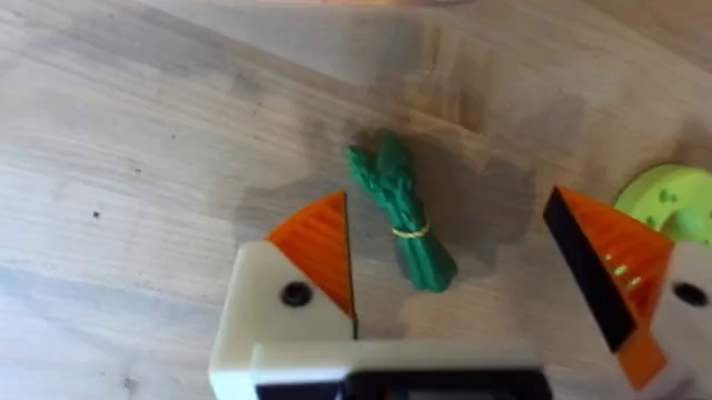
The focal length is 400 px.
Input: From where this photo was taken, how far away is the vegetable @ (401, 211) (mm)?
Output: Approximately 211 mm
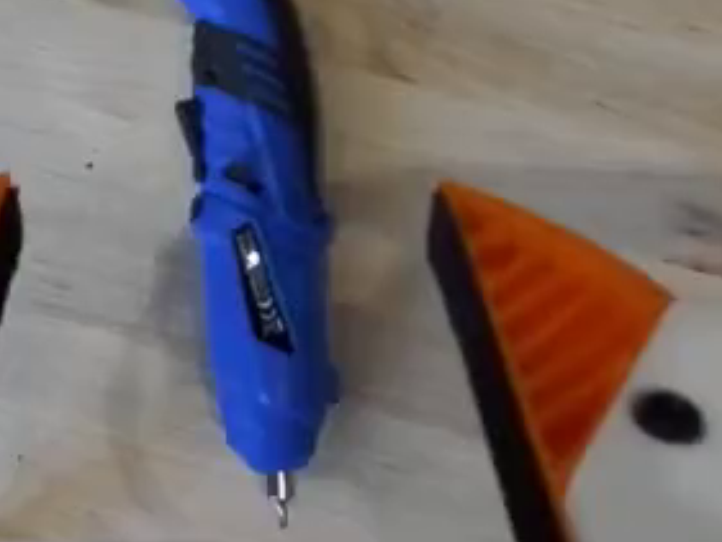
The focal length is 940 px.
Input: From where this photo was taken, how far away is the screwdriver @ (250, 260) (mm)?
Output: Approximately 358 mm
